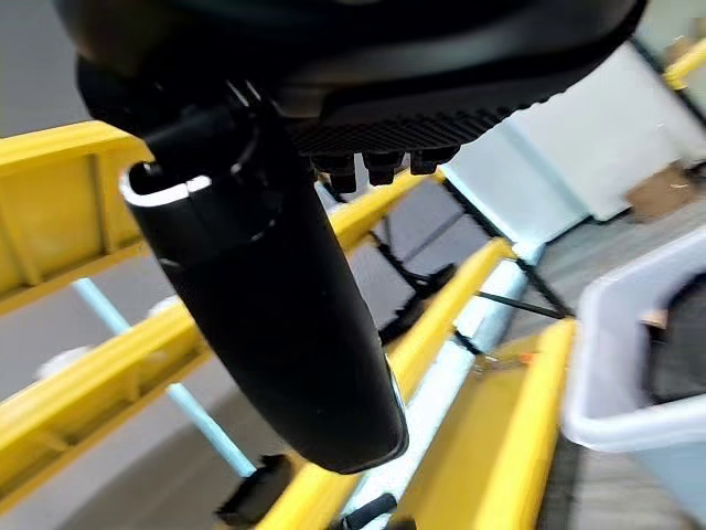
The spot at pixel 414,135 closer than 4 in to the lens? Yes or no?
yes
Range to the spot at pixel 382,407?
Estimated at 3 in.
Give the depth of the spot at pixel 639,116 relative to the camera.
63 in.
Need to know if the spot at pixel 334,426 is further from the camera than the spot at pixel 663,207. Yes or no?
no
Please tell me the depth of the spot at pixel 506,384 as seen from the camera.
Roughly 46 in from the viewpoint.
